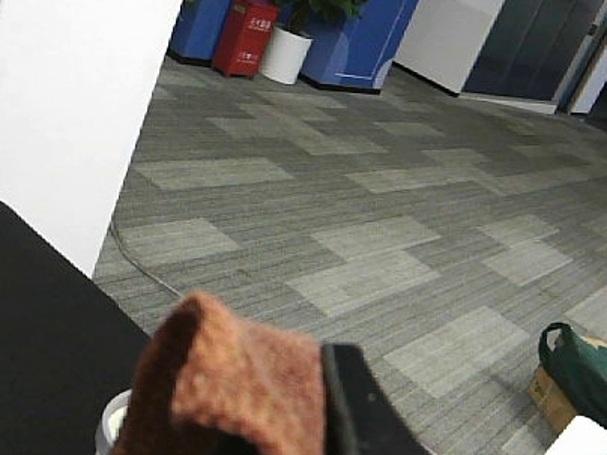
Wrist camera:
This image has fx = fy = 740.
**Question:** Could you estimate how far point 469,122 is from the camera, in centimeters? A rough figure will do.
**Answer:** 696 cm

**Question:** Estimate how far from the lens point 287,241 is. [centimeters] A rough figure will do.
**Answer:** 331 cm

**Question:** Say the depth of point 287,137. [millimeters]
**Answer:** 4639 mm

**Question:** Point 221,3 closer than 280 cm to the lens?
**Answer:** no

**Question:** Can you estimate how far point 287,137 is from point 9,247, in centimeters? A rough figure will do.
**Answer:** 361 cm

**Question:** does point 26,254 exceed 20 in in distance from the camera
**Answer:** yes

